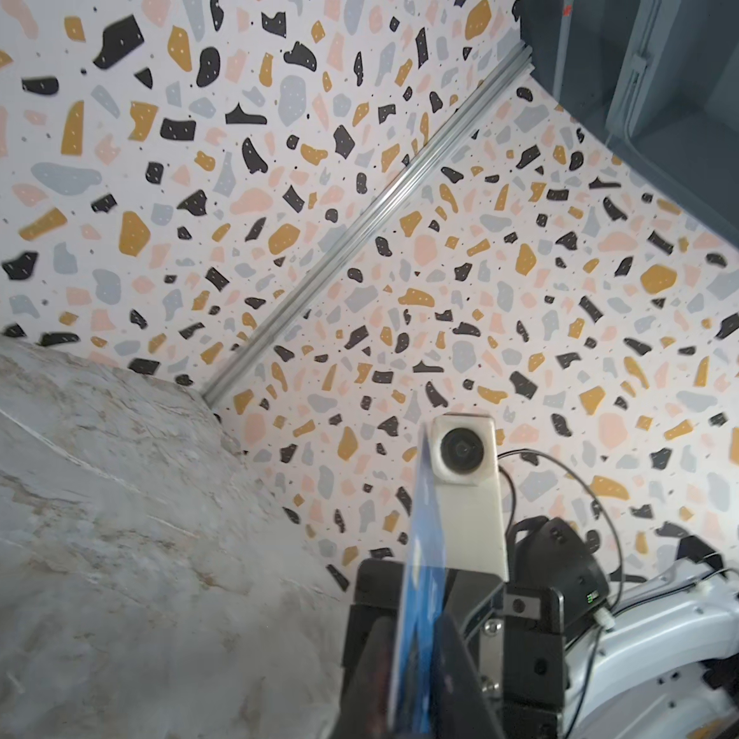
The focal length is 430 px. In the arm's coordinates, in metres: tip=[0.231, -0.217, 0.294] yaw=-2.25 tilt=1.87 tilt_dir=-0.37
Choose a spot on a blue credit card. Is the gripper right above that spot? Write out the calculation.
Blue credit card: at (424, 577)
Where the gripper would land: (410, 651)
Gap right in the picture ≈ -0.010 m (measured in the arm's xy plane; from this camera angle, the point appears right of the landing spot)
Gap up in the picture ≈ -0.003 m
Picture right, in the arm's axes = (cos(yaw), sin(yaw)) = (cos(-2.25), sin(-2.25)) = (-0.628, -0.778)
Picture up, in the arm's axes = (-sin(yaw), cos(yaw)) = (0.778, -0.628)
Move = gap right × picture right + gap up × picture up = -0.010 × (-0.628, -0.778) + (-0.003) × (0.778, -0.628) = (0.004, 0.010) m
New position = tip + move = (0.231, -0.217) + (0.004, 0.010) = (0.235, -0.207) m
Length of the move = √(0.004² + 0.010²) = 0.011 m
Lined up (within 0.02 m)? 0.011 < 0.02, so yes
